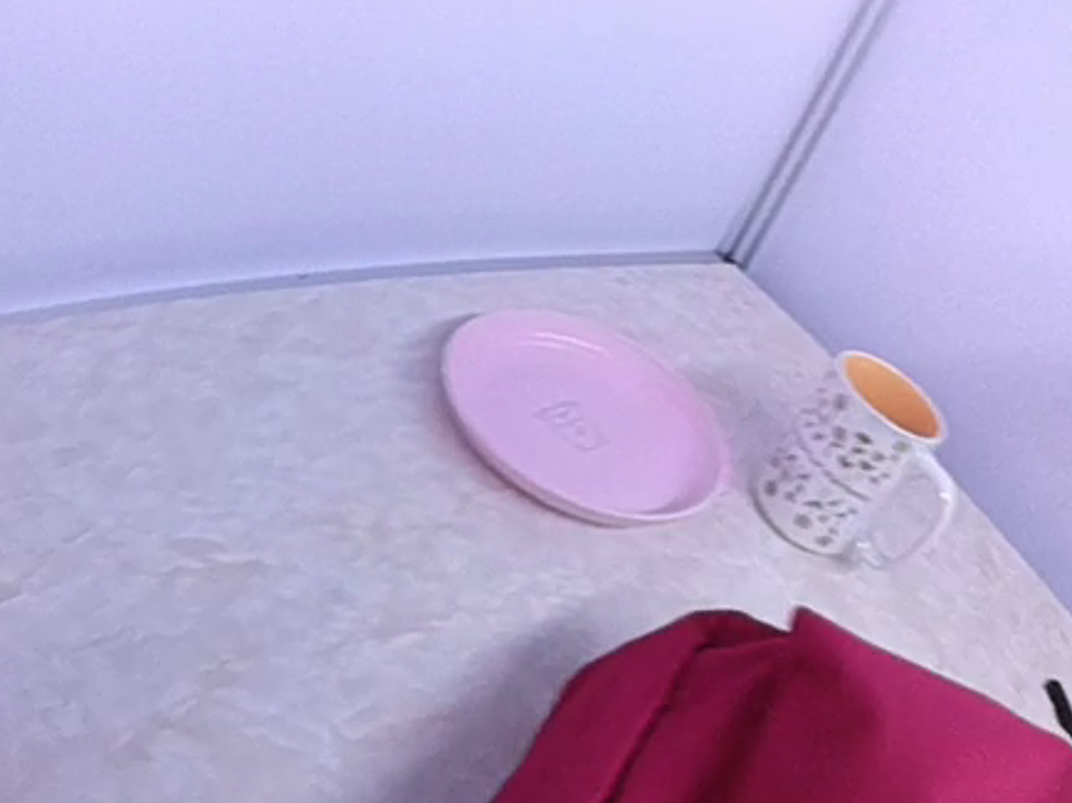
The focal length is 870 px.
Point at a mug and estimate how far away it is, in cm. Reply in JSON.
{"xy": [865, 436], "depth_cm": 50.2}
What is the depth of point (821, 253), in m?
0.864
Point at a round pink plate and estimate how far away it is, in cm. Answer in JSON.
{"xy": [564, 403], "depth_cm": 58.4}
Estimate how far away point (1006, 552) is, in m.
0.684
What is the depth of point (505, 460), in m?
0.507
